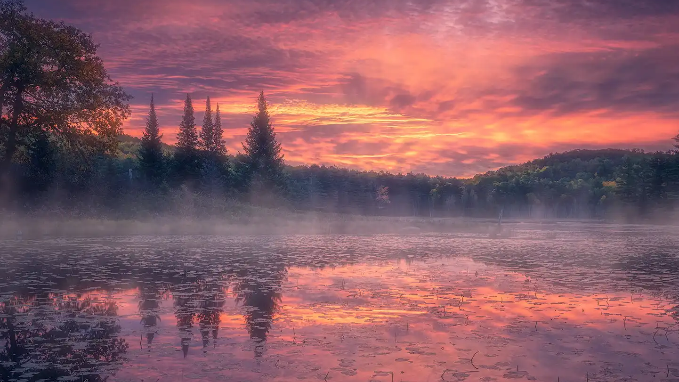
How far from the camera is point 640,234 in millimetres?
55742

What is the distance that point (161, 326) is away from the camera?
11.5 m

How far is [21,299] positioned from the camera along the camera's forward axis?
14.8 m

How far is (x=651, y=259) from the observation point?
1047 inches

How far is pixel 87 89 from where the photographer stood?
127 ft

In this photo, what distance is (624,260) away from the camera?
26131mm

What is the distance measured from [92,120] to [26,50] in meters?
6.02

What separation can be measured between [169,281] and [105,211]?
1695 inches

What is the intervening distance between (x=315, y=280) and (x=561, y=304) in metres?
8.82

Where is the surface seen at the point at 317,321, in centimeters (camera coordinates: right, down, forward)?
(-52, 318, 1197)

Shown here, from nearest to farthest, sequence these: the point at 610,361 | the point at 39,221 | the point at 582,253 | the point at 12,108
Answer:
the point at 610,361 → the point at 582,253 → the point at 12,108 → the point at 39,221

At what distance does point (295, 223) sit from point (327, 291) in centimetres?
4451

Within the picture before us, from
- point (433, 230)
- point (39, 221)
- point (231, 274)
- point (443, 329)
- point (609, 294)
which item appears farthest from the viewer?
point (433, 230)

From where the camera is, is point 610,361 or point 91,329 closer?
point 610,361

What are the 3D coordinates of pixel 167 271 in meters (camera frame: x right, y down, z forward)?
(-7.09, 3.36, 20.94)

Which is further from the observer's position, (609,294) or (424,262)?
(424,262)

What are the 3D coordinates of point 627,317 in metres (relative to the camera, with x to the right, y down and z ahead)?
(7.34, 3.22, 12.08)

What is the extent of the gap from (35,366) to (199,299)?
6.23 m

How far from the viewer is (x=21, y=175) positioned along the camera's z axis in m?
42.1

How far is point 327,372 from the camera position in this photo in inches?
322

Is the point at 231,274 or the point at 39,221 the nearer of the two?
the point at 231,274

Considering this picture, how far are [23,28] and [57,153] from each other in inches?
969

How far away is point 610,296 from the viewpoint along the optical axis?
15087mm
